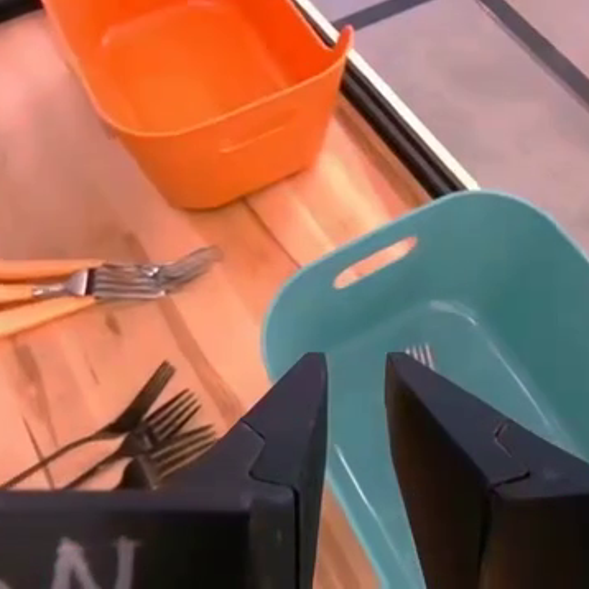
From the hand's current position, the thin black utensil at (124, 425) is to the left.
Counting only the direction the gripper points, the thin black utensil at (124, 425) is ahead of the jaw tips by 9 in.
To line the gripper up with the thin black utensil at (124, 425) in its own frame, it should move 6 in to the left and 7 in down.
